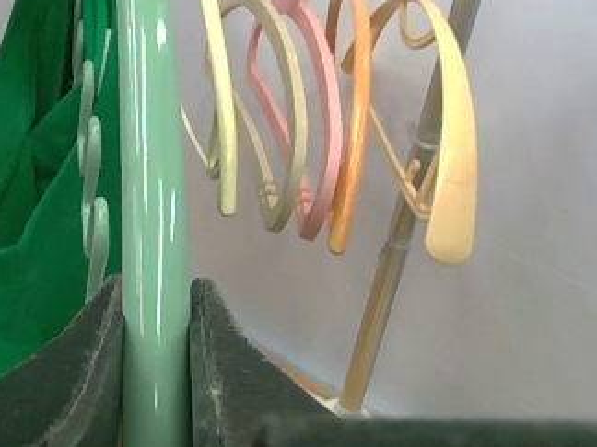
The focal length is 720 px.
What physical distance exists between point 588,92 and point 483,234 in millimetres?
168

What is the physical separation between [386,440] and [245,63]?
82.1 cm

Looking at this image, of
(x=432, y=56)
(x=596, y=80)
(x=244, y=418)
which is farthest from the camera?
(x=432, y=56)

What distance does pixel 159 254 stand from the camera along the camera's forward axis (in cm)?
11.7

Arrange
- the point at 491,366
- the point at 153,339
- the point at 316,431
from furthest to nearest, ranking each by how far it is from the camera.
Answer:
the point at 491,366 > the point at 153,339 > the point at 316,431

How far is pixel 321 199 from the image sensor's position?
40.1 cm

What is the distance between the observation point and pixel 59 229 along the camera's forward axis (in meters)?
0.28

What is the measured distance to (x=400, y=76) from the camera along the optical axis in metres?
0.76

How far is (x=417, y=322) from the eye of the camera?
2.704 ft

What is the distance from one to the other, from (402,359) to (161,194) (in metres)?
0.75

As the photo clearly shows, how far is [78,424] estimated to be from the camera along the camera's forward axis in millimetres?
74

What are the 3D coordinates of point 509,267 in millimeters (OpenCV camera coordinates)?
(208, 44, 756)

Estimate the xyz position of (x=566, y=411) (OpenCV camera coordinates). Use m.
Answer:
(0.264, 0.187, 0.764)

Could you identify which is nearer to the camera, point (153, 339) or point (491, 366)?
point (153, 339)

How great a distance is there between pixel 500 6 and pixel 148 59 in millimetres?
626

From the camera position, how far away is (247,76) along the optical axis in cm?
81.8

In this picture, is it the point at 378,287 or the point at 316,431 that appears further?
the point at 378,287

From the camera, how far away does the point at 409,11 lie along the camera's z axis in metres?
0.60

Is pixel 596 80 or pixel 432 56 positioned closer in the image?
pixel 596 80

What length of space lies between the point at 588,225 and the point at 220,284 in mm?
449

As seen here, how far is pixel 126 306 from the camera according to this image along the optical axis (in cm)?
11.5

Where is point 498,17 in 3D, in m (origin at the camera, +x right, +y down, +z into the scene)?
(0.186, -0.195, 0.702)

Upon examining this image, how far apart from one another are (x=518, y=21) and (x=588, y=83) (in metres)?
0.09
